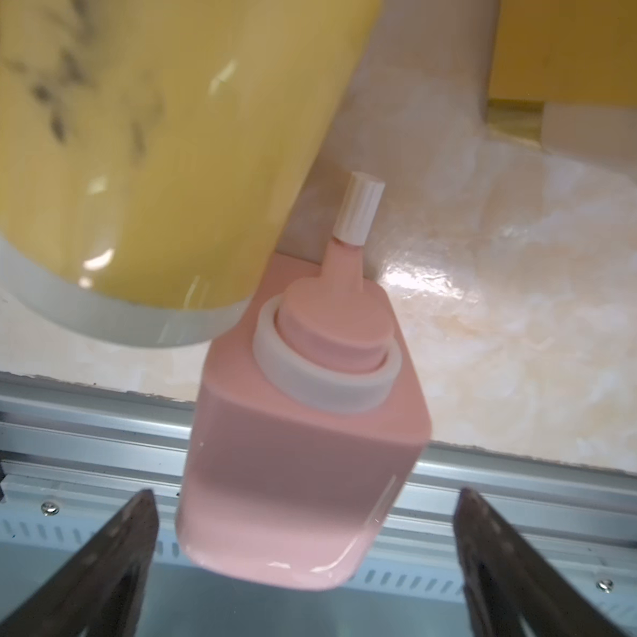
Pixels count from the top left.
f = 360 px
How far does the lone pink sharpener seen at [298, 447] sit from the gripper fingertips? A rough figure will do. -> I estimate 0.03 metres.
